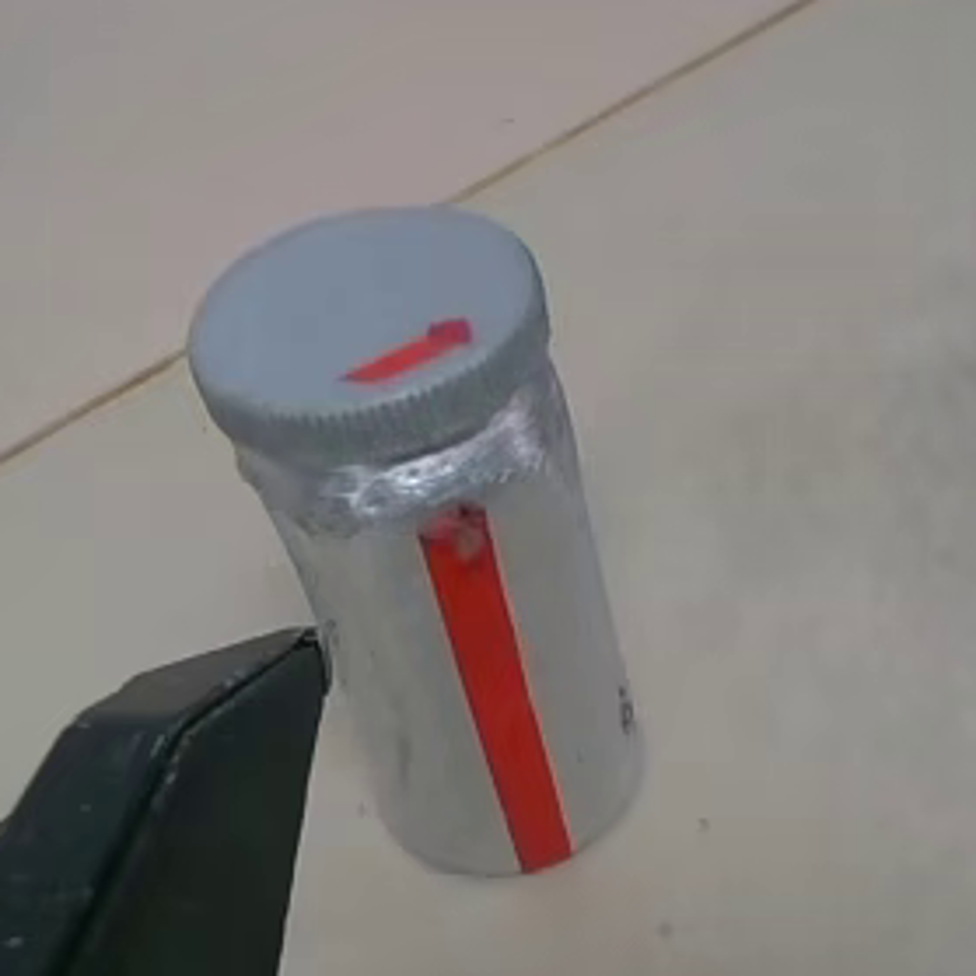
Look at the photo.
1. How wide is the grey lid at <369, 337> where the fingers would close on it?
Probably around 48 millimeters.
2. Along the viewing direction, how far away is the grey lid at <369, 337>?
About 185 millimeters.
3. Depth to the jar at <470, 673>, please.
About 210 millimeters.
